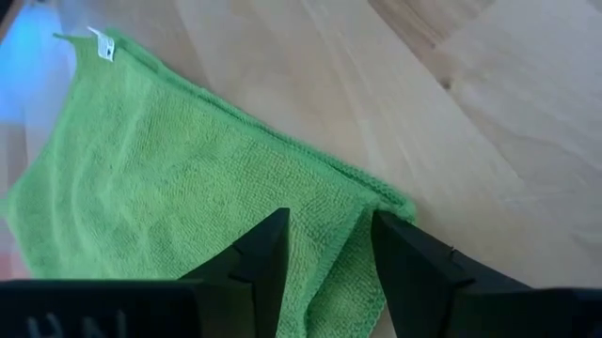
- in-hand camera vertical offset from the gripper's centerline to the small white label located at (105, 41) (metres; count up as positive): +0.072
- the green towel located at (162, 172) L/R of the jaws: left
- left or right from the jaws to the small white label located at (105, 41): left
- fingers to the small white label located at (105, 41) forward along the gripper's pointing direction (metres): 0.169
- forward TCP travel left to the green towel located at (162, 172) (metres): 0.079
